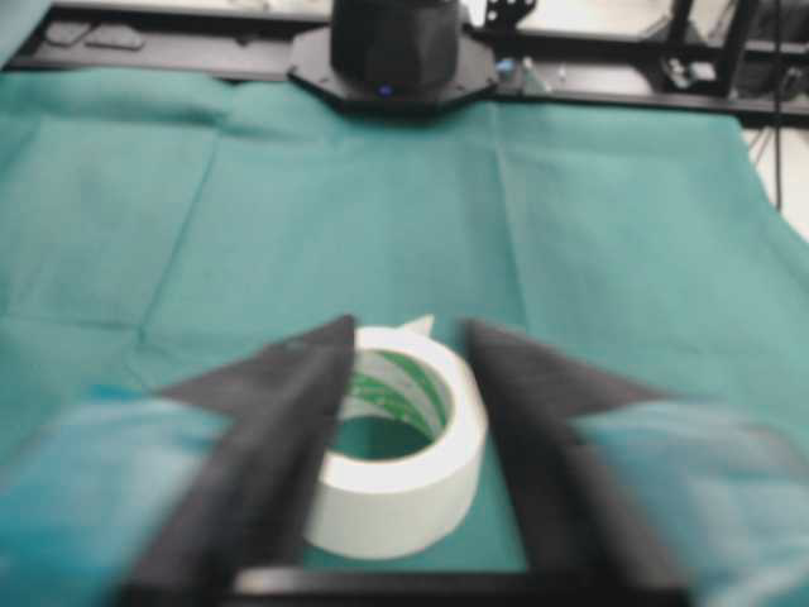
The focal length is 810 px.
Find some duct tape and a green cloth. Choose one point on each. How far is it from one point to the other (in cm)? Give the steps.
Duct tape: at (386, 508), depth ≈ 33.5 cm
Green cloth: at (192, 218), depth ≈ 56.3 cm
Difference in the image plane ≈ 19.8 cm
Depth difference = 56.3 − 33.5 = 22.8 cm
Distance = √(difference in the image plane² + depth difference²) = √(19.8² + 22.8²) = 30.2 cm
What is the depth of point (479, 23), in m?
0.872
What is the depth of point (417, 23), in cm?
68.5
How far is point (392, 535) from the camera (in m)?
0.347
